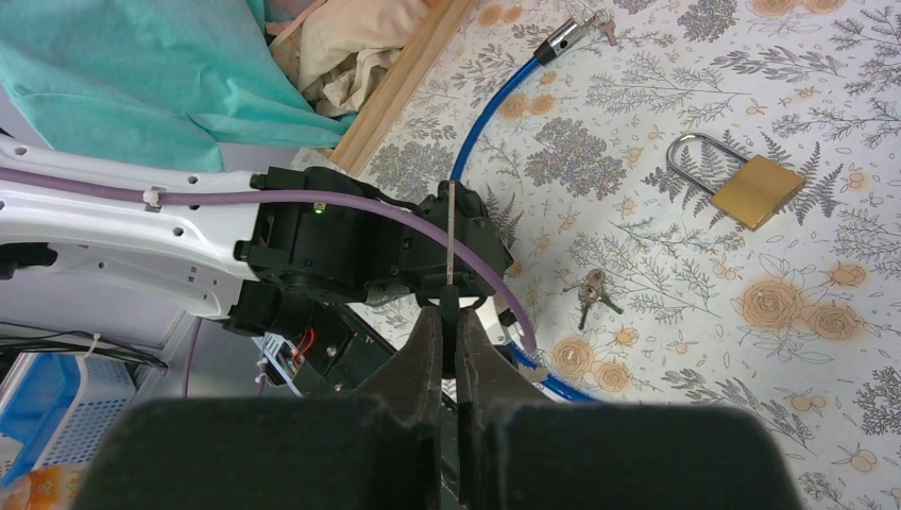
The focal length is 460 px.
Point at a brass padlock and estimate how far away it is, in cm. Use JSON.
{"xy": [764, 185], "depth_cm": 38.9}
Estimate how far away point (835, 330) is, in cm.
34.5
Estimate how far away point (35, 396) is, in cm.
85.1
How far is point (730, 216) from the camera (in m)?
0.409
